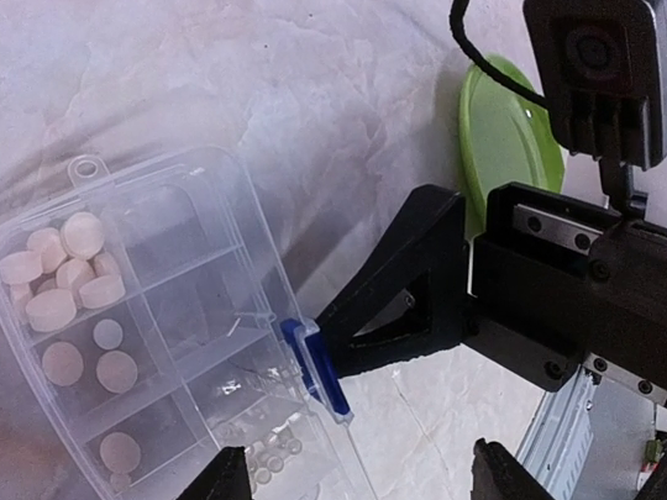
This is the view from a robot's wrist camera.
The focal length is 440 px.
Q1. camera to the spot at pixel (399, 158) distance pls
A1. About 19.8 cm.

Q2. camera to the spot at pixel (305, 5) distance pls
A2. About 17.0 cm.

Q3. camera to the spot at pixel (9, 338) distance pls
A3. About 8.9 cm.

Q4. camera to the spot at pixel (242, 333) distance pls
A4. About 14.0 cm.

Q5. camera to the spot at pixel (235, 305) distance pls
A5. About 13.8 cm.

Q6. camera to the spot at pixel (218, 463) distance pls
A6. About 8.3 cm.

